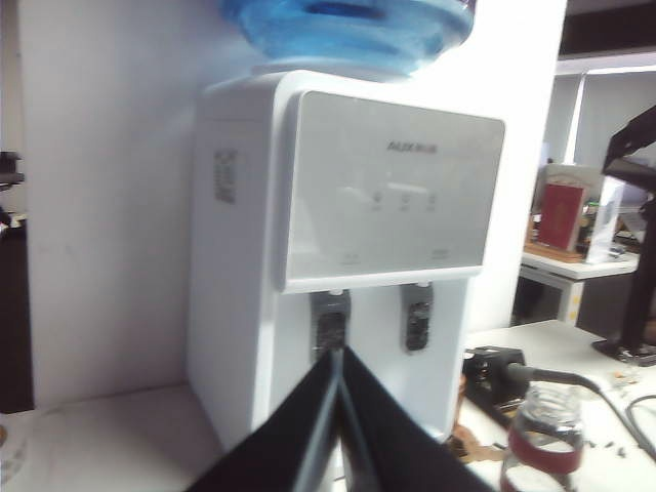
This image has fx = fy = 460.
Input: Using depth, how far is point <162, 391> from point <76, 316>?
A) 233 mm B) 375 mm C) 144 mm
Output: C
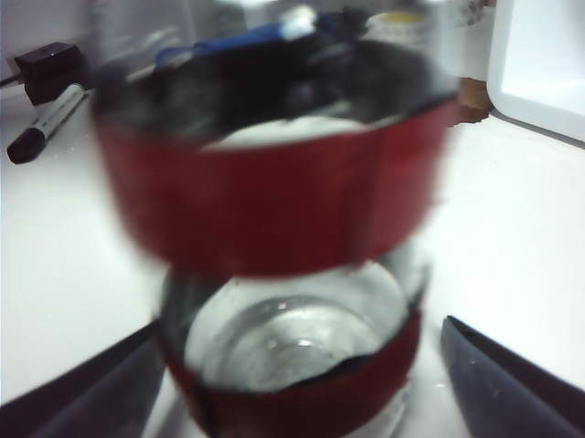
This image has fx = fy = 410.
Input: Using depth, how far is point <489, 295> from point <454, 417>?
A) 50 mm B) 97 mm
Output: A
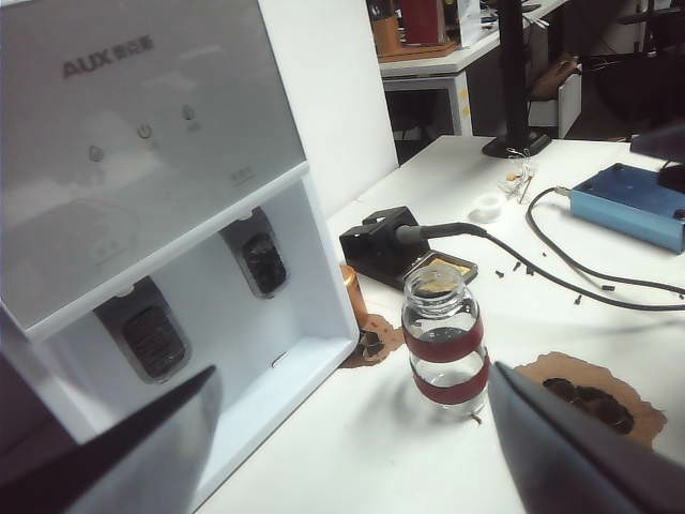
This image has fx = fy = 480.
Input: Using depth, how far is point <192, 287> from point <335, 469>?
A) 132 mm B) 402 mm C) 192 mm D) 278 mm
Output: C
